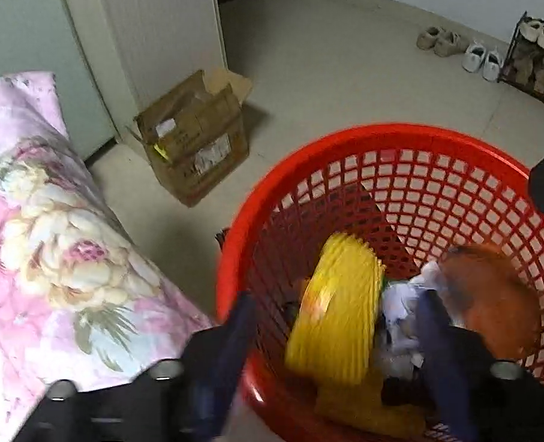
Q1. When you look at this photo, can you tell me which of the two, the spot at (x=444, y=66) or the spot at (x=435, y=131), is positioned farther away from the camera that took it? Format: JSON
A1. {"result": "spot at (x=444, y=66)"}

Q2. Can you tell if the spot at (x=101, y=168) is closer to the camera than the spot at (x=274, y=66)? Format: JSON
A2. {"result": true}

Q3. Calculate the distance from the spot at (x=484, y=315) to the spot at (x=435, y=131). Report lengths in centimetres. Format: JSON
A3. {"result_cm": 12}

